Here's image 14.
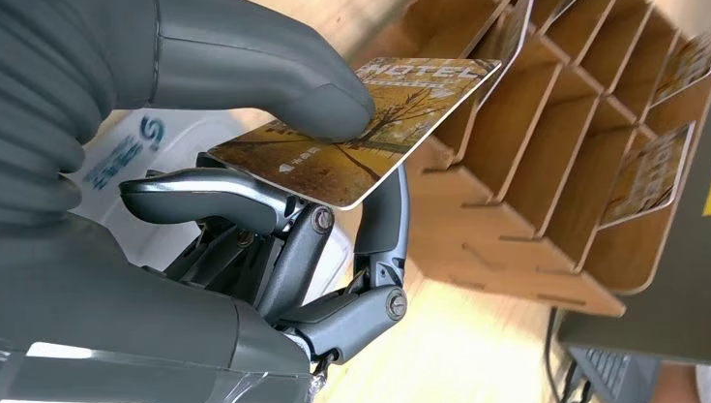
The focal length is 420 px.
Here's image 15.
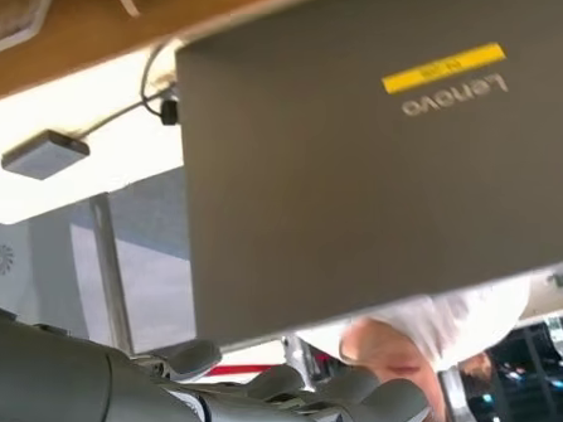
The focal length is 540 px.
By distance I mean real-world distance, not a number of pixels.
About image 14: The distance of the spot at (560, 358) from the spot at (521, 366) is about 70 millimeters.
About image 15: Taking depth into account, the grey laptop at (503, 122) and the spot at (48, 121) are 368 millimeters apart.
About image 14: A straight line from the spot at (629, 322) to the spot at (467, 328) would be 141 millimeters long.
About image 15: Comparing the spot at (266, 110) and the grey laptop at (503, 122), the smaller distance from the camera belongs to the grey laptop at (503, 122).
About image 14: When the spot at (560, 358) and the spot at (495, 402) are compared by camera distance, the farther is the spot at (560, 358).
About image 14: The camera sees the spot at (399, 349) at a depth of 275 millimeters.
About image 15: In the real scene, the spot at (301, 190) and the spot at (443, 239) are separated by 87 millimeters, point to point.
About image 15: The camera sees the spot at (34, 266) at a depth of 1385 millimeters.
